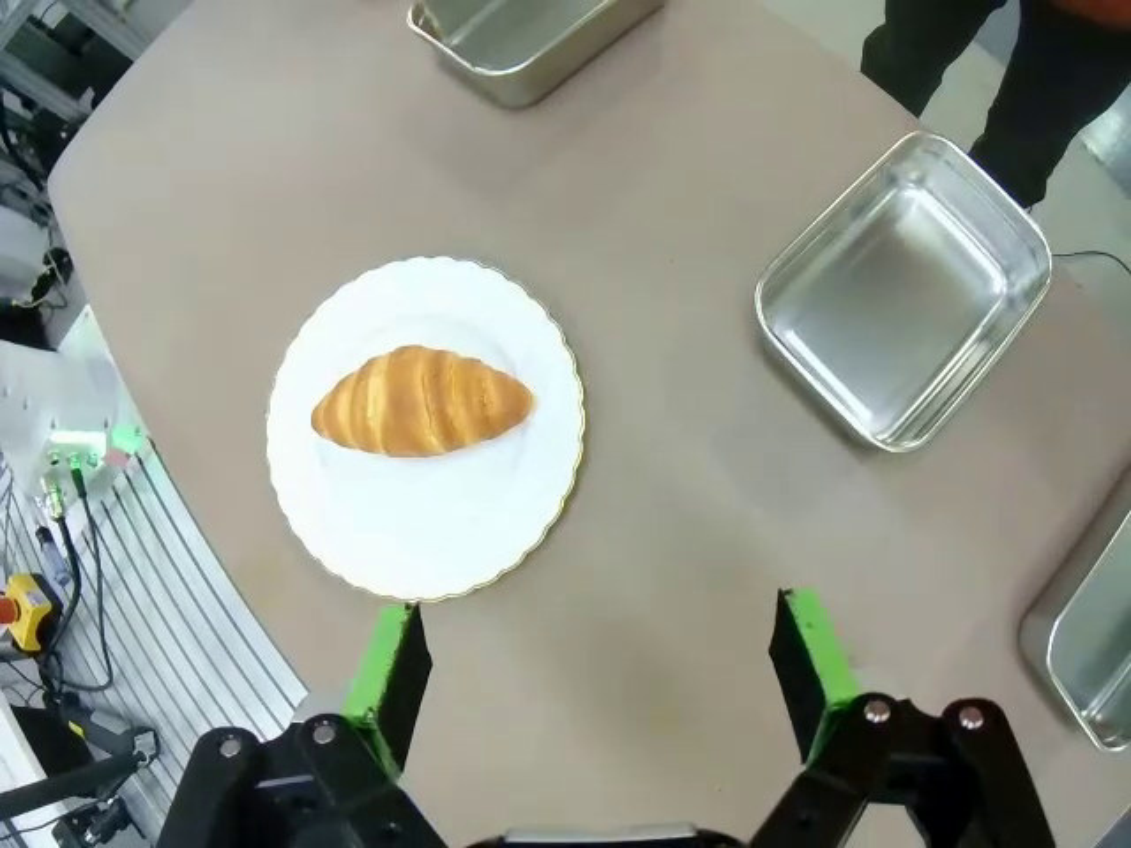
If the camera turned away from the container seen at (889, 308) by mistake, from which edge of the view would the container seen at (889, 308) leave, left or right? Right.
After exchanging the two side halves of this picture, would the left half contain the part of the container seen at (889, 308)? Yes.
